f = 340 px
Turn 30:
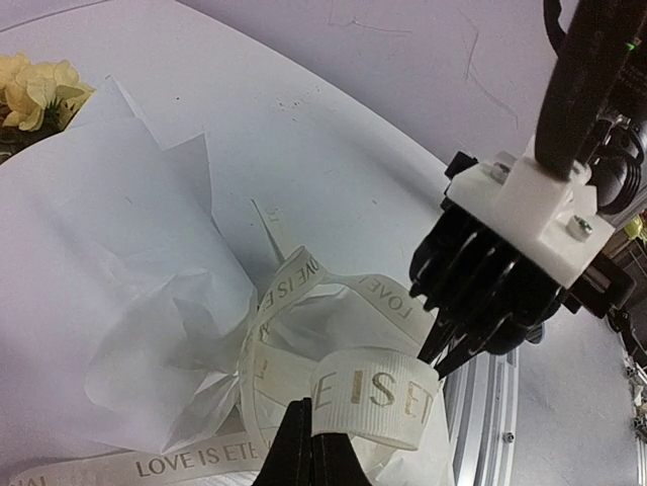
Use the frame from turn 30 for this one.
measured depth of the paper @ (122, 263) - 118mm.
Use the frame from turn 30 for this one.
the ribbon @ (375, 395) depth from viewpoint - 77mm.
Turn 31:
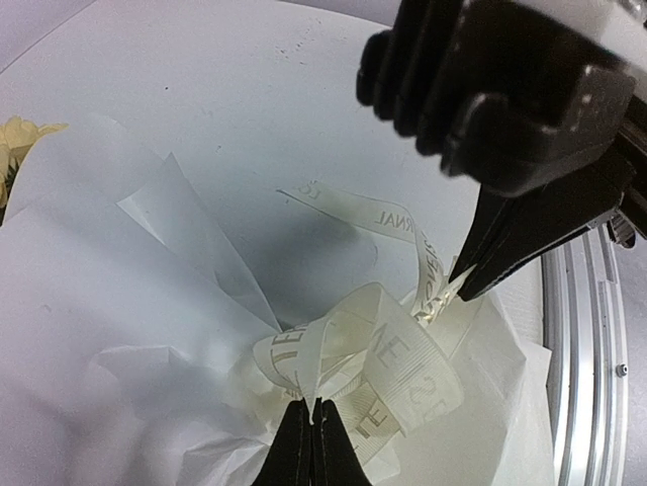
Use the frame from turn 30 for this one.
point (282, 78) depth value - 486mm.
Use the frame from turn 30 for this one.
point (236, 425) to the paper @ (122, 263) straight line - 115mm.
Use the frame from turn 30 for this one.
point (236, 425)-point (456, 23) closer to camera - Point (236, 425).
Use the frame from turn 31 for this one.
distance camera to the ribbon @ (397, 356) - 96mm.
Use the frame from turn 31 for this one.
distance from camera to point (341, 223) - 248mm.
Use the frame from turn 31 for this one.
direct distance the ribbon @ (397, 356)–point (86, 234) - 122mm.
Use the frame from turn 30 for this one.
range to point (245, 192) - 314mm.
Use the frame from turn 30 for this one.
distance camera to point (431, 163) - 532mm.
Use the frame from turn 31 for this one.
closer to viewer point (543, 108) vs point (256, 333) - Point (543, 108).
